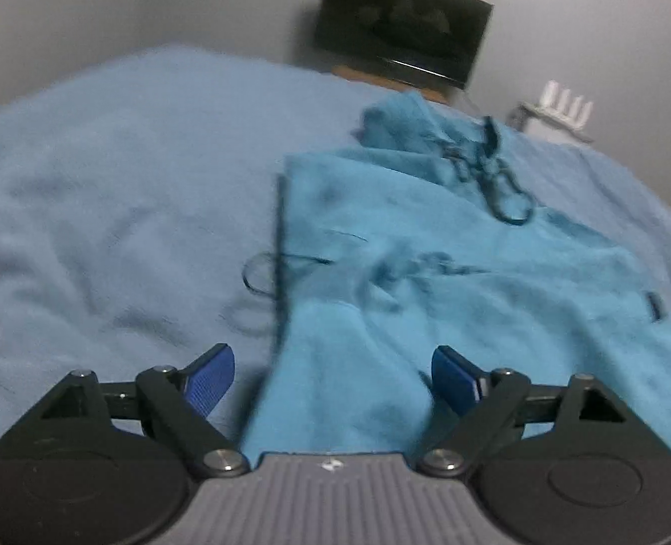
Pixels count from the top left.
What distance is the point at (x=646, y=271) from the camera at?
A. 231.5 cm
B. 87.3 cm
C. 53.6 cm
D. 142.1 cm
C
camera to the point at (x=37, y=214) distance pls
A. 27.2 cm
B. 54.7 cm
A
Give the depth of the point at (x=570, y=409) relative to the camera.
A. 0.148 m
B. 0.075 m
B
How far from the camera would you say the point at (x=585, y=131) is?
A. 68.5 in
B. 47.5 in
A
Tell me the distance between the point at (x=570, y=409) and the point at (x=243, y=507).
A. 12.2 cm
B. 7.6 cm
B
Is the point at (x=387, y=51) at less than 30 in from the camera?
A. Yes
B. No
B
